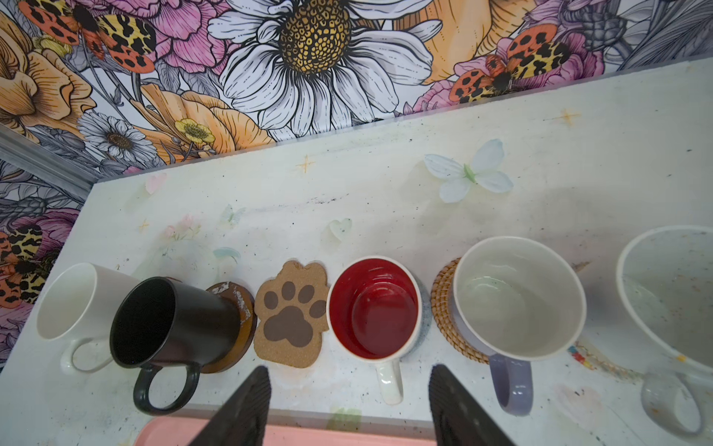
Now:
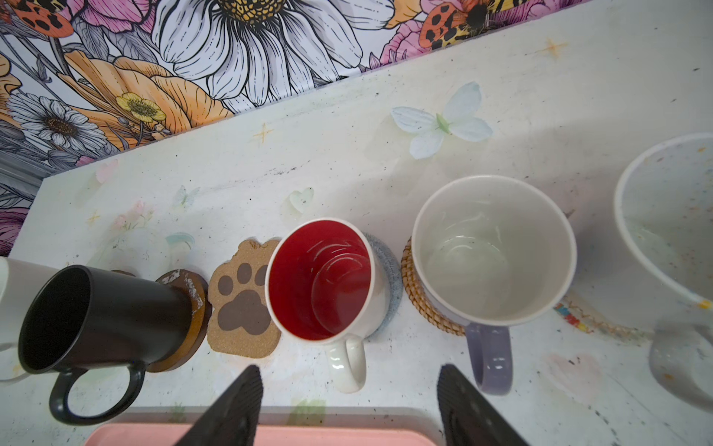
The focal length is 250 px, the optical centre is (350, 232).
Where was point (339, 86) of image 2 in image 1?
[376, 129]
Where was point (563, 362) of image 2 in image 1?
[570, 393]
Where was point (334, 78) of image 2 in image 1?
[370, 119]
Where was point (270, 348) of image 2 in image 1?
[312, 359]
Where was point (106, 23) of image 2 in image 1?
[184, 65]
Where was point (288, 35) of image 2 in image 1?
[336, 84]
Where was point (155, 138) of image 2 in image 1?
[200, 156]
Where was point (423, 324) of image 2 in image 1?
[449, 349]
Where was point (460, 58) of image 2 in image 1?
[486, 116]
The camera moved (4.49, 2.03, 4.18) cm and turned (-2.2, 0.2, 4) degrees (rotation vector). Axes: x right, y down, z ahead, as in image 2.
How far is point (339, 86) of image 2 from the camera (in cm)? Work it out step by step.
Match in image 1: (376, 129)
Lens distortion: small, but non-square pixels can throw off triangulation
Depth by eye ≈ 35.9 cm
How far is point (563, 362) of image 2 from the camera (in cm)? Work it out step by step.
Match in image 1: (570, 393)
Lens distortion: small, but non-square pixels can throw off triangulation
Depth by eye ≈ 19.1 cm
